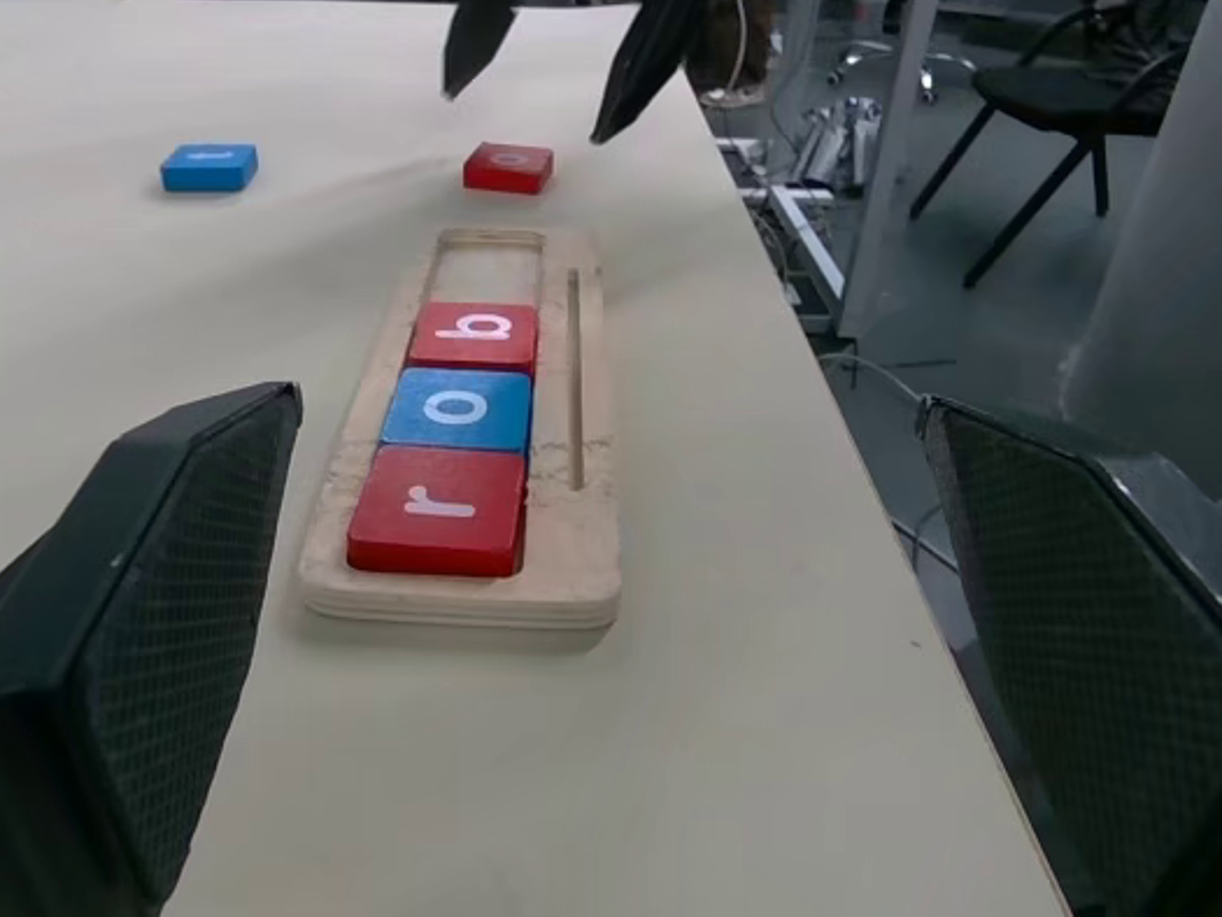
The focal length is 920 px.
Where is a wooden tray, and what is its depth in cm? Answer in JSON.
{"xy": [564, 589], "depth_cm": 16.8}
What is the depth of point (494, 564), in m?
0.167
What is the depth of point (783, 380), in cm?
25.6
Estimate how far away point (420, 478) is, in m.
0.186
